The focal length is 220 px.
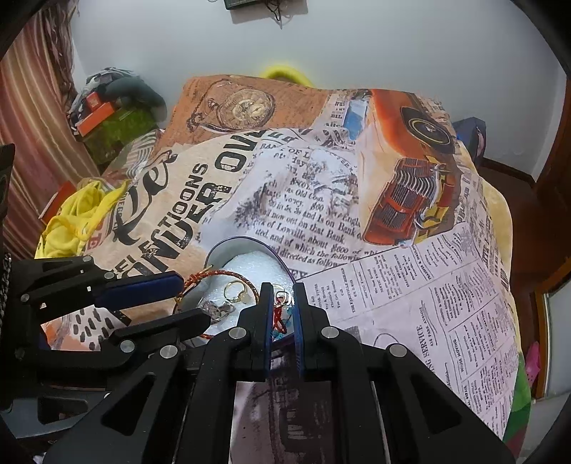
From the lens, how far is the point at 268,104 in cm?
42.5

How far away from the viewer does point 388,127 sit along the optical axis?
0.389m

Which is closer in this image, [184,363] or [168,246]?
[184,363]

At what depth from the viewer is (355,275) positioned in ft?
0.570

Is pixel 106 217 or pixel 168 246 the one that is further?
pixel 106 217

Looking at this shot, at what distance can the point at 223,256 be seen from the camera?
18.4 centimetres

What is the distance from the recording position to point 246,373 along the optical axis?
0.065m

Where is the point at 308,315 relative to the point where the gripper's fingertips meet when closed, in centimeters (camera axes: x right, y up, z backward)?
(1.2, 0.2, 3.8)

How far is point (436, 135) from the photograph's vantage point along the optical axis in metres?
0.364

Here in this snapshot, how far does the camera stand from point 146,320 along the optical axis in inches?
6.46

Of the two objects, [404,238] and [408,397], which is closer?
[408,397]

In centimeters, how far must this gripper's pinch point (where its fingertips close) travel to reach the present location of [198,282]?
7.1

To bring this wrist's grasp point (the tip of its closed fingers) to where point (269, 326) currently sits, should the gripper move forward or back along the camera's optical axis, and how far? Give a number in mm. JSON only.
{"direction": "back", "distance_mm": 44}

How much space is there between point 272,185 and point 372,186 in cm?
10.5

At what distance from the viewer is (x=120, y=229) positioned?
0.756ft

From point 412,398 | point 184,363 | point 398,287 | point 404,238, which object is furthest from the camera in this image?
point 404,238

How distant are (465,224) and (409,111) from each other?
1.218 ft

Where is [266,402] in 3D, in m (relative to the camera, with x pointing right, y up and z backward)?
(-0.008, -0.115, -0.120)

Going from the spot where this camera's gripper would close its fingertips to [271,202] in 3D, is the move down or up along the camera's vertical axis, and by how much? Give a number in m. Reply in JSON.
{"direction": "up", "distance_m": 0.070}

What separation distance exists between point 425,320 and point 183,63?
161.4 cm

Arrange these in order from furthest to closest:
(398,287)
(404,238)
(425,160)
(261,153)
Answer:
(425,160)
(261,153)
(404,238)
(398,287)

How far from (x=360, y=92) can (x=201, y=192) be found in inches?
22.15

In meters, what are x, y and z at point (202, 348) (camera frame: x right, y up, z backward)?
(-0.028, -0.042, -0.071)

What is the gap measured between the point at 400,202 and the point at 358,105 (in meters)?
0.400

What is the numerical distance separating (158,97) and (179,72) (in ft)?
0.883

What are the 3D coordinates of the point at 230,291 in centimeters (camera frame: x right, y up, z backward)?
(-3.8, -4.3, -16.6)

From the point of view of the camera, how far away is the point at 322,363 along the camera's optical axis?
6.8 centimetres
